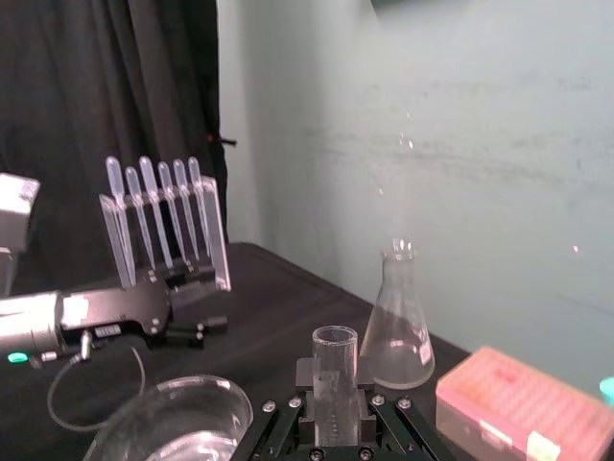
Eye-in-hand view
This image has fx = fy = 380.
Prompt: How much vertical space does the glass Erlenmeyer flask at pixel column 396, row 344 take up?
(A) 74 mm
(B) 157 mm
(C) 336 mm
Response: (B)

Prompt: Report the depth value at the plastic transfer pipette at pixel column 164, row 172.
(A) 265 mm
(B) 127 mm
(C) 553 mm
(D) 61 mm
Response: (C)

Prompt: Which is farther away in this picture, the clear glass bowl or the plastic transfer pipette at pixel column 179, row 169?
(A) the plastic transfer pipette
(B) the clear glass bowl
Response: (A)

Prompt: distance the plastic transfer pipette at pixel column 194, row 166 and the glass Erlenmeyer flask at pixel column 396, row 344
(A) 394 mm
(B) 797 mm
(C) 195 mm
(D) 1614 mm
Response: (A)

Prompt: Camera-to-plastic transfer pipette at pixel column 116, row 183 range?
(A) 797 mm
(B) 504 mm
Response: (B)

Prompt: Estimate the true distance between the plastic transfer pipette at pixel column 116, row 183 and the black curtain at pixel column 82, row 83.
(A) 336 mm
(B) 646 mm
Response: (B)

